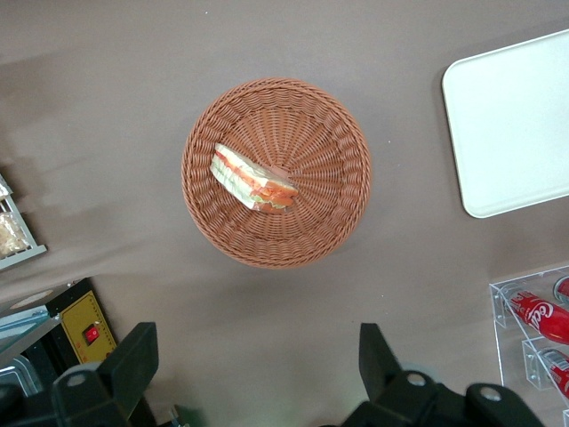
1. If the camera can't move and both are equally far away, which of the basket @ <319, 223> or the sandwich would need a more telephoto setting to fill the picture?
the sandwich
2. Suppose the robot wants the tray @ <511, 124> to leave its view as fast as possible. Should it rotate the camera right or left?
left
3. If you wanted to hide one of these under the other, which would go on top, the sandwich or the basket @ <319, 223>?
the basket
